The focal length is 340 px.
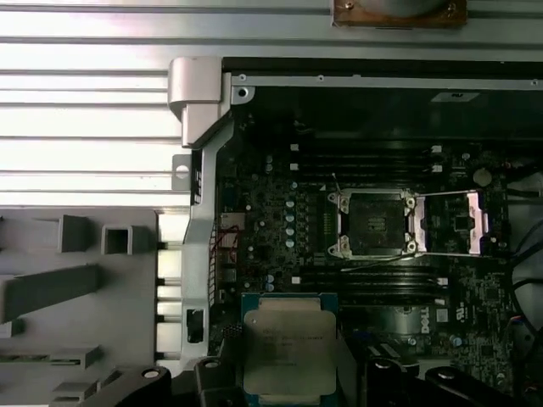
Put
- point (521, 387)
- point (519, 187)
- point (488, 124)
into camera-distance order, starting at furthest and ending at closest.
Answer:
1. point (519, 187)
2. point (521, 387)
3. point (488, 124)

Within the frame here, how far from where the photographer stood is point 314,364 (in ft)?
0.497

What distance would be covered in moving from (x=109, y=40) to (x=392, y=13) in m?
0.329

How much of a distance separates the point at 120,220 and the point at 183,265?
8.04 inches

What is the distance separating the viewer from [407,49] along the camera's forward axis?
394 millimetres

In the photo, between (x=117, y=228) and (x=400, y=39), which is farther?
(x=400, y=39)

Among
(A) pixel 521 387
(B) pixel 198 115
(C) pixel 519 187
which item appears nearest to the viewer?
(B) pixel 198 115

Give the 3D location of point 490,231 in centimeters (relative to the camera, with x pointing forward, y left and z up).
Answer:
(35.4, -23.5, -2.6)

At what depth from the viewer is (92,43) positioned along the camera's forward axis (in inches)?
15.45

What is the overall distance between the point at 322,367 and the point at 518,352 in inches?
12.74

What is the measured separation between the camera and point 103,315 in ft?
1.181

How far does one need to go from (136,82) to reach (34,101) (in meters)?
0.120

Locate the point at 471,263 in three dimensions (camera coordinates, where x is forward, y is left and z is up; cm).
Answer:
(35.2, -21.2, -5.9)

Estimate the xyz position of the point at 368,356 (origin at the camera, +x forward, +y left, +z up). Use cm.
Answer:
(11.9, -3.5, -5.3)

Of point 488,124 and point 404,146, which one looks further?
point 404,146

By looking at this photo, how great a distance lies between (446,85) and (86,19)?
40.4cm

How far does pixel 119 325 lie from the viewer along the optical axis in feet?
1.179

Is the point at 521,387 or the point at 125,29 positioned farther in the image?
the point at 125,29

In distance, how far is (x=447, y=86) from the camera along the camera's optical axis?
0.212 metres

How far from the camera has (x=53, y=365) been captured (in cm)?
35.4

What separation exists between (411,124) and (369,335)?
0.214m

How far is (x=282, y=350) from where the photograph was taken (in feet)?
0.499

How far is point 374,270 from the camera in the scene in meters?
0.348
